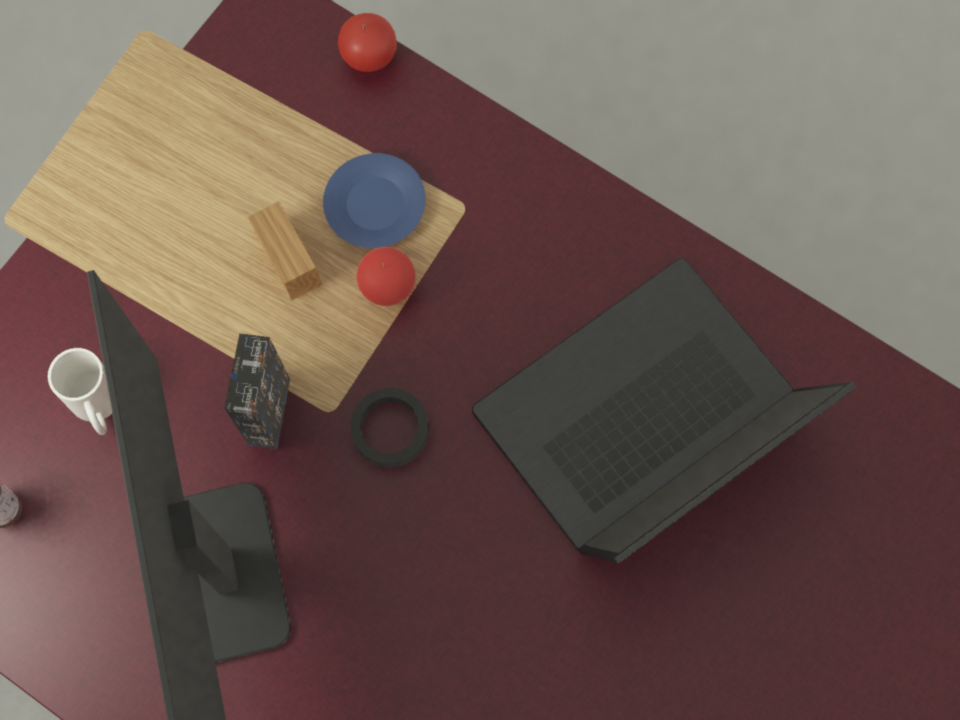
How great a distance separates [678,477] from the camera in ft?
7.253

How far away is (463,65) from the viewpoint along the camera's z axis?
3.296 metres

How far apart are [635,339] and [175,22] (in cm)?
145.9

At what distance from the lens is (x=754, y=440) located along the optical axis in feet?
6.912

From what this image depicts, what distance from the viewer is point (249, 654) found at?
2.196m

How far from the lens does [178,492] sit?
209.0cm

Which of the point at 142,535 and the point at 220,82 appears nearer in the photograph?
the point at 142,535

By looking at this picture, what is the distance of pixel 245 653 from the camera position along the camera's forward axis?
2190mm

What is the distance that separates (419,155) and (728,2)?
1.140m

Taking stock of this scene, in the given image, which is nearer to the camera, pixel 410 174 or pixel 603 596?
pixel 603 596

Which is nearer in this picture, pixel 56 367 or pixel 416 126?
pixel 56 367

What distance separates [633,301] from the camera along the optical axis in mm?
2310

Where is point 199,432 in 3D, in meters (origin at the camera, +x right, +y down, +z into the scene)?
(-0.369, 0.095, 2.292)

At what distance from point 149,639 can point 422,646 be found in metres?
0.348

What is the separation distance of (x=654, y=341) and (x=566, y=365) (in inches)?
4.74

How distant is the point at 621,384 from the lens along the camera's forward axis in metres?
2.275

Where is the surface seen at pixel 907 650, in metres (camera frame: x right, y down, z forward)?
(0.532, 0.361, 2.166)

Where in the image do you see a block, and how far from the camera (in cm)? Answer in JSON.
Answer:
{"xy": [285, 250], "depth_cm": 229.4}

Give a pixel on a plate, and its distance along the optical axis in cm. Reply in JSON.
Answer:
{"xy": [374, 200], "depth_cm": 237.8}
